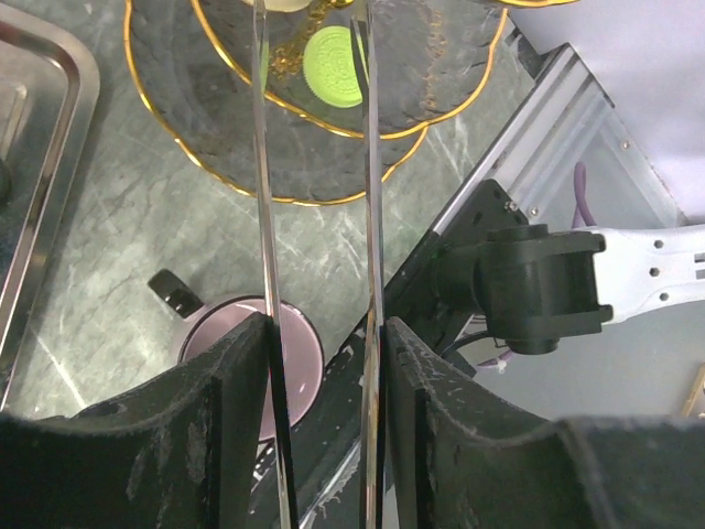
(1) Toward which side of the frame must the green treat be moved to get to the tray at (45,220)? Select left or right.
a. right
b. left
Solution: b.
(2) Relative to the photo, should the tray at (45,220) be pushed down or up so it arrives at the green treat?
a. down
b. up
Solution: b.
